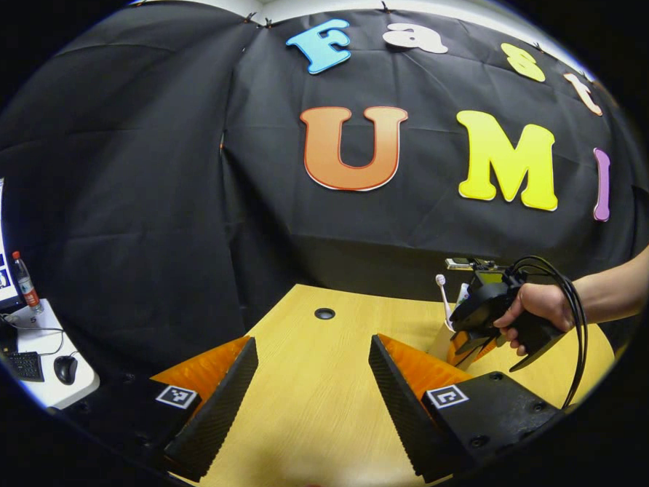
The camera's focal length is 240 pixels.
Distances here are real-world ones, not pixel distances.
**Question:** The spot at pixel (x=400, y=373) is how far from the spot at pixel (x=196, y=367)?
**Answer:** 10.3 cm

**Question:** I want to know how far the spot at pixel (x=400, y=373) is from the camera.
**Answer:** 9.2 cm

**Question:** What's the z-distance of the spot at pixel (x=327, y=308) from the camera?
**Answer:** 61.3 cm

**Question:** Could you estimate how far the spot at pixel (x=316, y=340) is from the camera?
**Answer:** 47.1 cm

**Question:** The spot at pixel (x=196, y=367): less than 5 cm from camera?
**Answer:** no

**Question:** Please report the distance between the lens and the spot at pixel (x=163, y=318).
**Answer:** 52.7 cm

